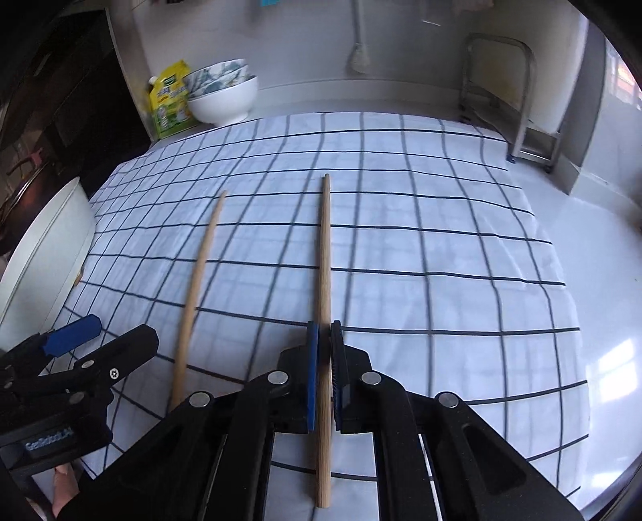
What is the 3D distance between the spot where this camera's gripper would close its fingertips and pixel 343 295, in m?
0.03

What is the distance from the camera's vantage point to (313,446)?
9.6 centimetres

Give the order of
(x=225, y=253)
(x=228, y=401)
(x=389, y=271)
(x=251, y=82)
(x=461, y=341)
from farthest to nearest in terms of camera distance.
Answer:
(x=251, y=82) > (x=225, y=253) > (x=389, y=271) > (x=461, y=341) > (x=228, y=401)

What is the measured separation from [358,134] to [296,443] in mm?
293

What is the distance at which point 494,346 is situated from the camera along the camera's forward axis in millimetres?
110

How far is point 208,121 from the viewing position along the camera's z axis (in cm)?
34.7

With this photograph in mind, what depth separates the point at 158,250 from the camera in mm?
189

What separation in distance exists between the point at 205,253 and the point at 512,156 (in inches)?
13.87

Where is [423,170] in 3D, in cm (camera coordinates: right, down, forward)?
(9.8, -10.0, 21.0)

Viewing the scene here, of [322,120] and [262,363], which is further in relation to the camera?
[322,120]

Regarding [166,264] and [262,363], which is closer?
[262,363]

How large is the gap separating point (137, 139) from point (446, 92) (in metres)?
0.68

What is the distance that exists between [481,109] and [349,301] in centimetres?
42.4

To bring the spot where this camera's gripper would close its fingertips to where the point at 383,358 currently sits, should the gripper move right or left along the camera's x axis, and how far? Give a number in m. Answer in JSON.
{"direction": "right", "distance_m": 0.030}

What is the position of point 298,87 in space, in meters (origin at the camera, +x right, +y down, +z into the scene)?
(-0.047, -0.359, 0.376)

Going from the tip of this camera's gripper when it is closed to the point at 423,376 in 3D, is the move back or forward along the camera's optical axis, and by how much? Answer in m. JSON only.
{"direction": "back", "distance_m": 0.020}

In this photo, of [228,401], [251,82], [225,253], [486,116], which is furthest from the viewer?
[251,82]

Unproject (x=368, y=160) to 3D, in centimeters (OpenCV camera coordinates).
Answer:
(4.6, -11.3, 22.7)

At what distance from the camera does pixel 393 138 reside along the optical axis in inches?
9.48

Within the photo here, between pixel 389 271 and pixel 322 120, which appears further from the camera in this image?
pixel 322 120

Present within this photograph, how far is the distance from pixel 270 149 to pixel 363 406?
28.4 centimetres

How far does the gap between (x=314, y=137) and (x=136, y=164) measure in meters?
0.36

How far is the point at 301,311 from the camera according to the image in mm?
140

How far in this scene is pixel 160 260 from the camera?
0.18m

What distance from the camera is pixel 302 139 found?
265 mm

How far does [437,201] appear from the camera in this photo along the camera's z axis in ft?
0.59

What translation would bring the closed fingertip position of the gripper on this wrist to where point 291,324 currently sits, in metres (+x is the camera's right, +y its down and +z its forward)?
(-0.018, -0.008, 0.007)
